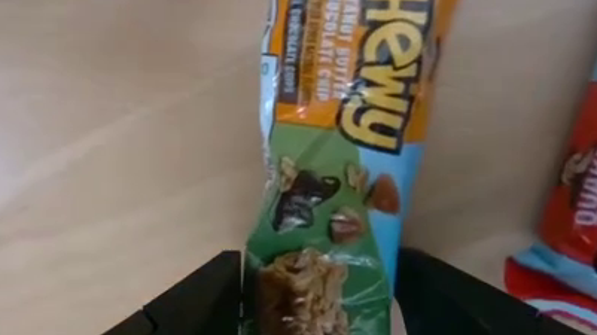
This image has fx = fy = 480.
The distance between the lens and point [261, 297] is 3.7 in.
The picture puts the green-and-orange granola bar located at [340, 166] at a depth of 3.6 in.
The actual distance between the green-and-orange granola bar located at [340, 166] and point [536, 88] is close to 1.7 in.
